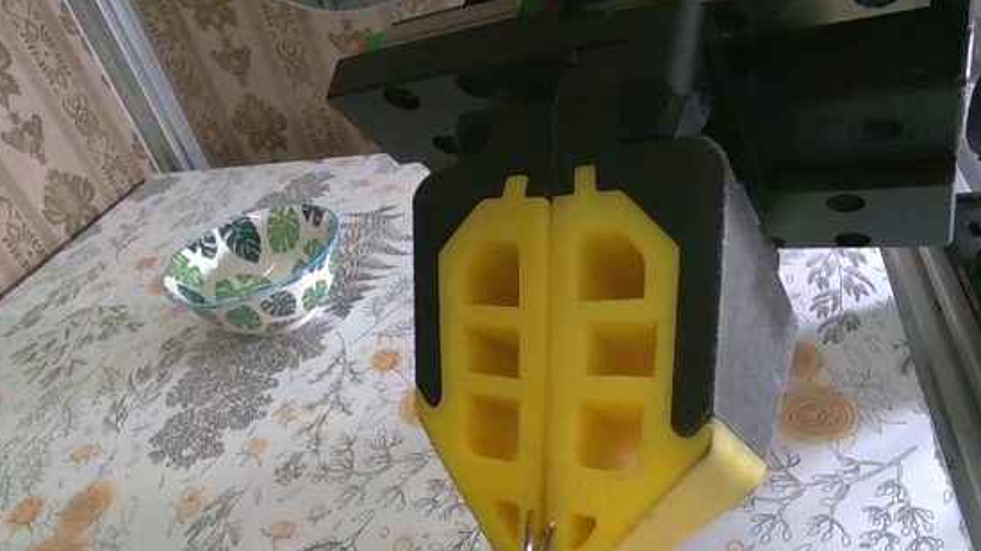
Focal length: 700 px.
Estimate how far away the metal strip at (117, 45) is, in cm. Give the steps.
True span ≈ 5.2 cm
Edges: (99, 56), (143, 32)
Span in the image = √((143 − 99)² + (56 − 32)²) = 50 px
Distance = focal length × true span ÷ span in the image = 700 × 5.2 ÷ 50 = 72.8 cm
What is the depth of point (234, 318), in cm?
44.2
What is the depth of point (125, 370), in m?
0.487
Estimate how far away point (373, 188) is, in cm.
63.9
